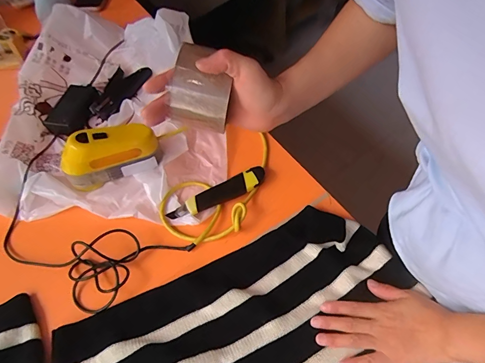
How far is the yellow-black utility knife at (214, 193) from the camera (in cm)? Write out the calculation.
Edges: (170, 219), (264, 172)
Physical size parallel to the image plane ≈ 17.6 cm
Apparent size = √((264 − 170)² + (219 − 172)²) = 105 px
Focal length ≈ 350 px
Distance from the camera = focal length × physical size / apparent size = 350 × 17.6 / 105 = 58.7 cm
